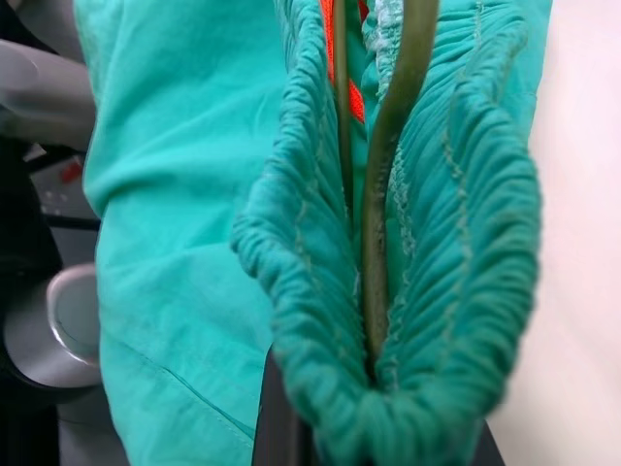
I want to know how far the spot at (210, 63) is from the camera.
(A) 52.6 cm
(B) 14.7 cm
(C) 27.8 cm
(D) 99.7 cm
Answer: B
So which is further, the spot at (118, 44) or the spot at (177, 377)?
(A) the spot at (177, 377)
(B) the spot at (118, 44)
Answer: B
How far back from the lens is the spot at (429, 368)?
(A) 6.3 cm
(B) 9.2 cm
(C) 13.5 cm
Answer: A
Tell me the distance between the camera and the spot at (475, 404).
(A) 5.4 cm
(B) 1.8 cm
(C) 3.1 cm
Answer: A
How far does the spot at (522, 246) lie from the point of view of this shot?
(A) 4.3 cm
(B) 3.0 cm
(C) 6.1 cm
Answer: C
Need depth of the spot at (478, 130) from the camera.
(A) 6.7 cm
(B) 11.8 cm
(C) 20.9 cm
(D) 3.8 cm
Answer: A
dist the spot at (522, 246) to the spot at (475, 404)?
Answer: 2.6 cm.
